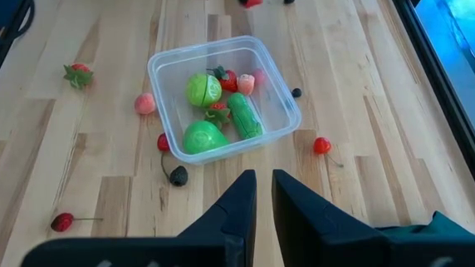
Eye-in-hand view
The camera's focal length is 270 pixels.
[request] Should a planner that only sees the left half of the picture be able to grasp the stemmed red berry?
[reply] yes
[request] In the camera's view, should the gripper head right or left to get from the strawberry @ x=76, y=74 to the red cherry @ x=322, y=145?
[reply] right
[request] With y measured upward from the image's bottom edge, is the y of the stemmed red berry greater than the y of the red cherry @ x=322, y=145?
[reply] no
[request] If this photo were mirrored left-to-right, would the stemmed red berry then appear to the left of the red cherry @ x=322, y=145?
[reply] no
